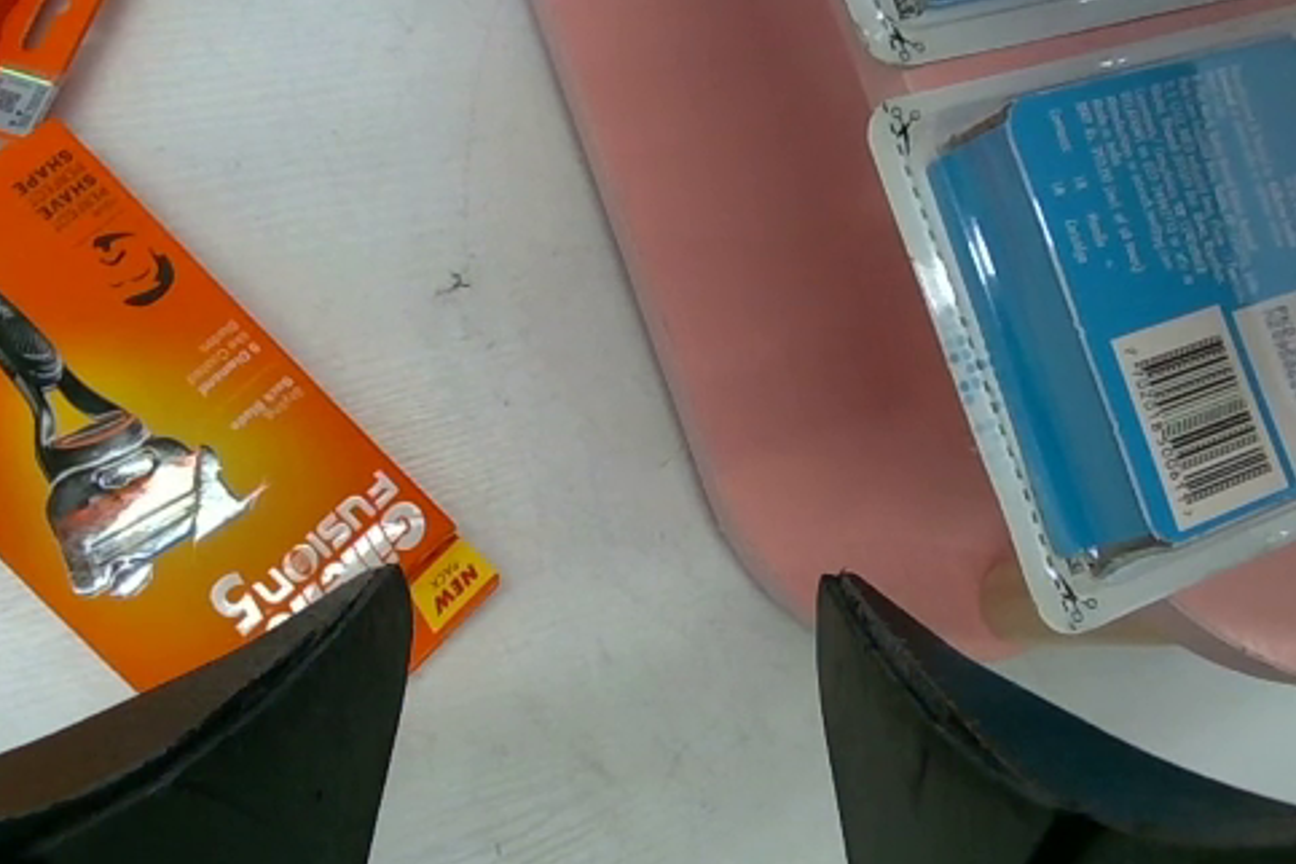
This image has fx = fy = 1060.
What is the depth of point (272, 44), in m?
0.36
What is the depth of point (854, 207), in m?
0.38
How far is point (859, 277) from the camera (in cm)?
37.9
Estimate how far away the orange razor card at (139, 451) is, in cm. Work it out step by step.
Actual size ~ 9.9 cm
Endpoints: (16, 574), (262, 331)
Size in the image = sqrt((262 - 16)**2 + (574 - 331)**2) = 346 px
Distance = focal length * actual size / size in the image = 1060 * 9.9 / 346 = 30.3 cm
